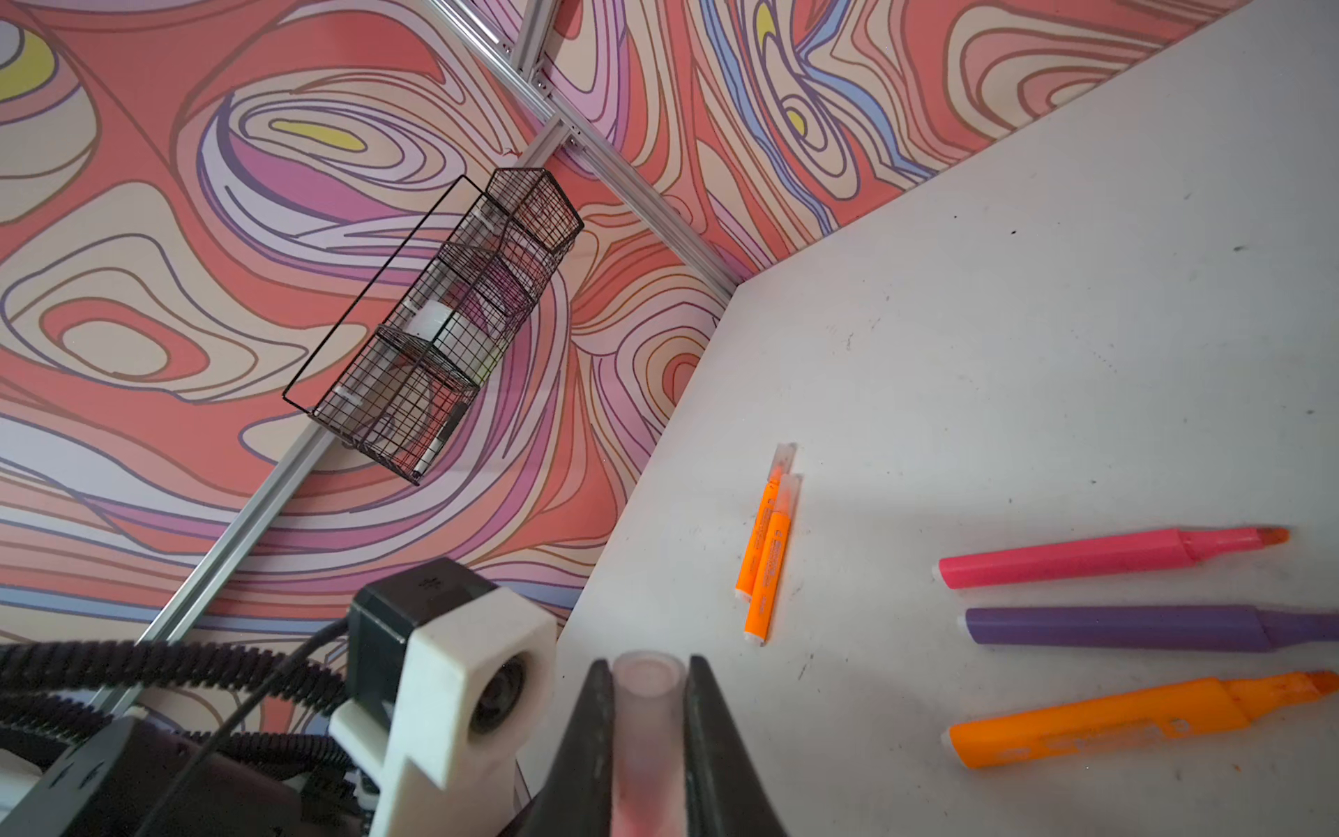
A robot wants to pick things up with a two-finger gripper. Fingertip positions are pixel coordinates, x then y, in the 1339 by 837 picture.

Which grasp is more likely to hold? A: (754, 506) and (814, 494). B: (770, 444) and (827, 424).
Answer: A

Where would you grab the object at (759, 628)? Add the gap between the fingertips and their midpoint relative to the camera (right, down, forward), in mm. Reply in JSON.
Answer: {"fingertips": [[746, 536], [808, 532]], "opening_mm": 68, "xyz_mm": [110, 91, 389]}

